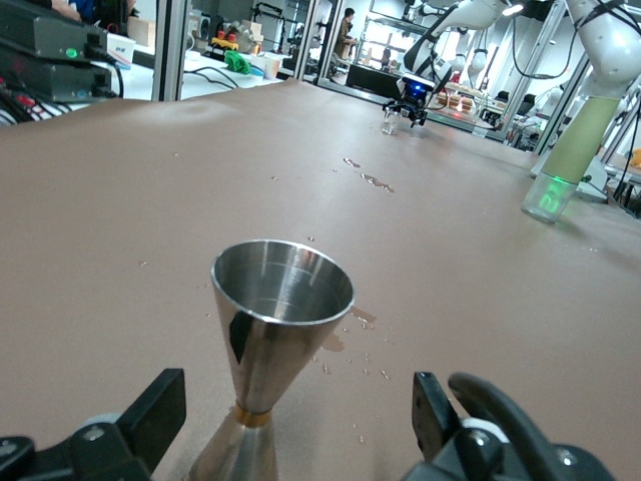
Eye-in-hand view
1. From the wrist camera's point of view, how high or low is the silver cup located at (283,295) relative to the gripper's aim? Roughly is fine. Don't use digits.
Up forty-four millimetres.
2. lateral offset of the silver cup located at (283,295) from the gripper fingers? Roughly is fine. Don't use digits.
Left five millimetres.
